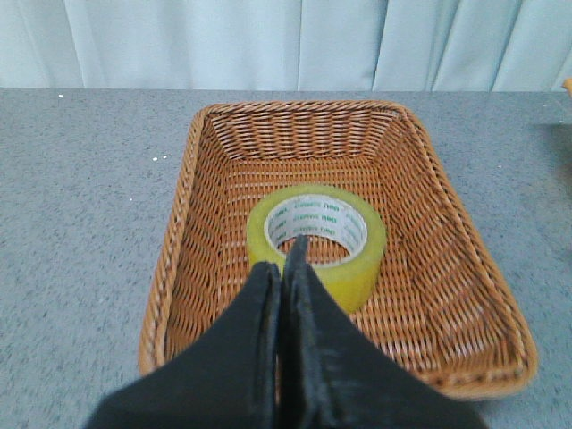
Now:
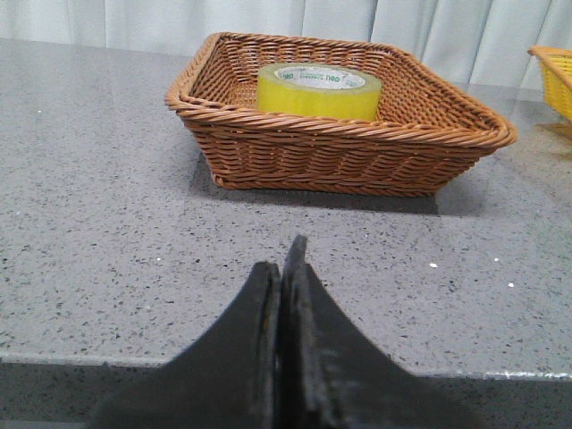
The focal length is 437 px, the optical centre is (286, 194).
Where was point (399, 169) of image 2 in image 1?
hidden
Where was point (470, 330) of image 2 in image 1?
out of view
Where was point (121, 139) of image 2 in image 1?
[107, 310]
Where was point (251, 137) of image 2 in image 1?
hidden
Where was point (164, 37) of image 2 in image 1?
[146, 72]
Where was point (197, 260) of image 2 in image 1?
out of view
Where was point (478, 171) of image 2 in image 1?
hidden
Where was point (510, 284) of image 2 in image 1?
out of view
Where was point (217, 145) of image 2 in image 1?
hidden
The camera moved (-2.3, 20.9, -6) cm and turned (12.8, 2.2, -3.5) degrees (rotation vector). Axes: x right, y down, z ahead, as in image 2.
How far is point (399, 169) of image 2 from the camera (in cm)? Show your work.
Same point in image 1: hidden, so can't triangulate
Depth ~ 30.9 cm
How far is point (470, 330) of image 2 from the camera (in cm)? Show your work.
Same point in image 1: out of view, so can't triangulate
Depth ~ 21.6 cm
